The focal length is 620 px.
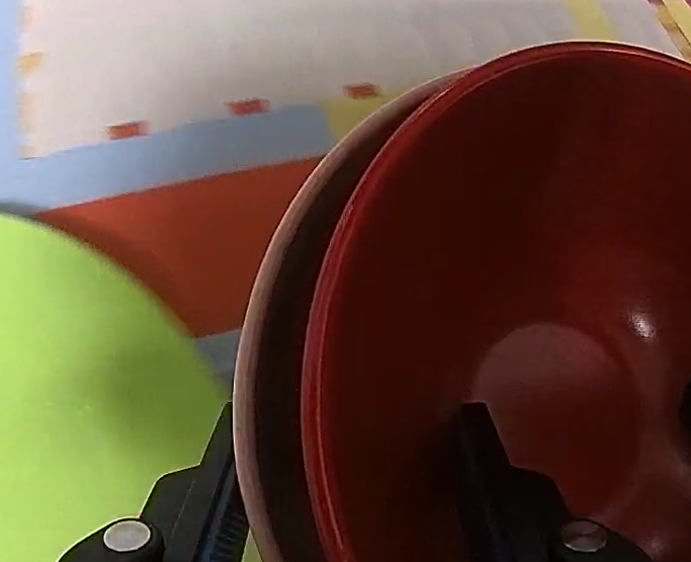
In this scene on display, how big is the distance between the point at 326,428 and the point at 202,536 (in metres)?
0.024

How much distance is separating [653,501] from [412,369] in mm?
70

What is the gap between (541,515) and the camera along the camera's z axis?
0.277 feet

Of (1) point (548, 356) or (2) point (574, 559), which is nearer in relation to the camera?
(2) point (574, 559)

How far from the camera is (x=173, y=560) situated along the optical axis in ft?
0.245

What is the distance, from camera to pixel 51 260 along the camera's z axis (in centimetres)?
17.6

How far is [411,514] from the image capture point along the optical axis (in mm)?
108

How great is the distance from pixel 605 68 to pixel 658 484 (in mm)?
95

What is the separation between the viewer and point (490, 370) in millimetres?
131

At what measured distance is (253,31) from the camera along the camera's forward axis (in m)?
0.254

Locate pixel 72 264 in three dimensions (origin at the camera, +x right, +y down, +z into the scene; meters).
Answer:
(-0.083, -0.005, 0.177)

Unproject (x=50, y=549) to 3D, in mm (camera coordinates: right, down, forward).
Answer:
(-90, 82, 161)

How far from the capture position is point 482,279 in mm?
126

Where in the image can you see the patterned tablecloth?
[211, 0]

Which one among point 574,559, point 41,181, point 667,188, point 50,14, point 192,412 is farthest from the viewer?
point 50,14

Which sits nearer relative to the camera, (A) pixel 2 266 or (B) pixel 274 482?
(B) pixel 274 482

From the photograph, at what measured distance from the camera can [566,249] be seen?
132 mm
